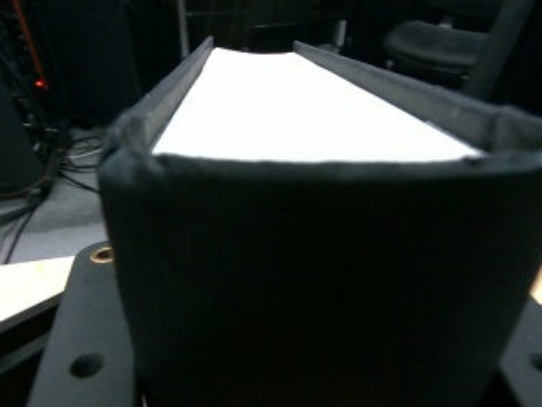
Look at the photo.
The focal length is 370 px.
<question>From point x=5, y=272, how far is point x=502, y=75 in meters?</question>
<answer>1.36</answer>
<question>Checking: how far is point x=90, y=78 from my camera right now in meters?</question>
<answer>1.54</answer>
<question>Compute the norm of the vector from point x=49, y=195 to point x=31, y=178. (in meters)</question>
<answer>0.12</answer>
